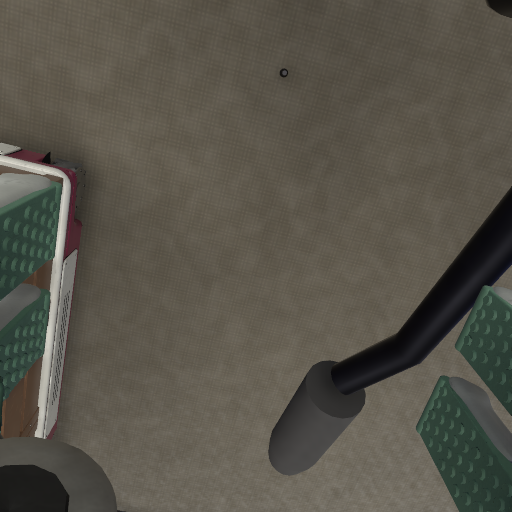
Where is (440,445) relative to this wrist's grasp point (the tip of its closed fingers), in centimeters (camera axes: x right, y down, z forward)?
(5.0, 3.5, -0.1)

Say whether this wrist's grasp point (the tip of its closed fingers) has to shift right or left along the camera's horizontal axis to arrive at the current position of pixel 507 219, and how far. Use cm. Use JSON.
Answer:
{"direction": "right", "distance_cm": 8.9}

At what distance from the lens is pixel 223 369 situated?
1.09 metres

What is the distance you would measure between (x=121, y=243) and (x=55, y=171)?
0.24 meters

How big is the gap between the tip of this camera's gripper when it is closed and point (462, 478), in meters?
0.07

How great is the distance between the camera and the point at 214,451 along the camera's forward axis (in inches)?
46.57

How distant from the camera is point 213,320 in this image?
1.04 m

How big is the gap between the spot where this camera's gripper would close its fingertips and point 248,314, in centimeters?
91.9

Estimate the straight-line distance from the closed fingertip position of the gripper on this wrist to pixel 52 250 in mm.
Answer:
57

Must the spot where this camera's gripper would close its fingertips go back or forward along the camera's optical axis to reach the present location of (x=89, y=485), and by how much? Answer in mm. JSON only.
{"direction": "back", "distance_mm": 90}

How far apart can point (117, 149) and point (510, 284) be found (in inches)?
34.90

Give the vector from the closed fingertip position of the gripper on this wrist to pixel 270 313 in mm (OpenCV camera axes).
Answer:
(32, 112, 911)

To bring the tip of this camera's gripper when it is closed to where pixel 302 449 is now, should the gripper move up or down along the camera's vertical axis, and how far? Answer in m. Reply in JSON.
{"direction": "down", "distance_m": 0.101}

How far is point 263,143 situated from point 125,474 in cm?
92.4

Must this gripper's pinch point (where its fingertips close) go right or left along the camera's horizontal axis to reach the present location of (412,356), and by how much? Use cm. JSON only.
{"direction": "right", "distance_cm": 7.4}

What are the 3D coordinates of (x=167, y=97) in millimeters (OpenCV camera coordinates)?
(-167, -300, 869)

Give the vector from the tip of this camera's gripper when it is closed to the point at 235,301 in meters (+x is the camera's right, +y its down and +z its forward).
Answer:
(-0.047, 0.084, 0.899)

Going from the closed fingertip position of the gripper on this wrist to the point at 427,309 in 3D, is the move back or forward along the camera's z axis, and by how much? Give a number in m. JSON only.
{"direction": "forward", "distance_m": 0.075}

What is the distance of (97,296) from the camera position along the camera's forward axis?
1.02 metres

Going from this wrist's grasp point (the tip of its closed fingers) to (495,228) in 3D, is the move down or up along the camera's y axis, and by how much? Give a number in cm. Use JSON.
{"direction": "up", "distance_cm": 2.7}
